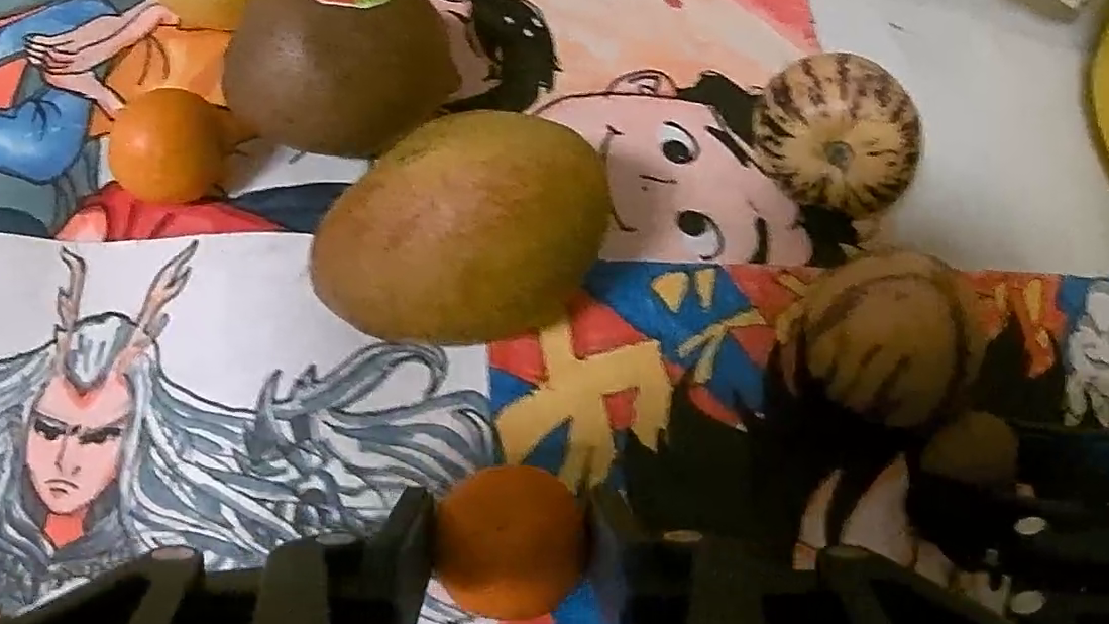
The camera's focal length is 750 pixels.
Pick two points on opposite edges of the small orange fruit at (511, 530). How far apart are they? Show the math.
True size ≈ 3.2 cm
Edge pixels: (511, 465), (511, 621)
Size in pixels = 621 − 465 = 156 px
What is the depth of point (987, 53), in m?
0.28
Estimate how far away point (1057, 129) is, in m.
0.27
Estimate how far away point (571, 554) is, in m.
0.14
